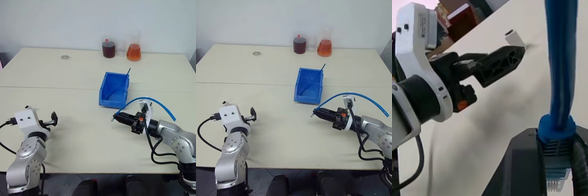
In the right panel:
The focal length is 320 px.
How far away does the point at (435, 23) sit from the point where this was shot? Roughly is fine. 35 centimeters.
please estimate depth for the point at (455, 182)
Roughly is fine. 33 centimeters.
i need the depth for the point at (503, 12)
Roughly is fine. 69 centimeters.
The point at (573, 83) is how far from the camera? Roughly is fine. 8 centimeters.
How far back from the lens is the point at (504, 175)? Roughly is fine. 7 centimeters.
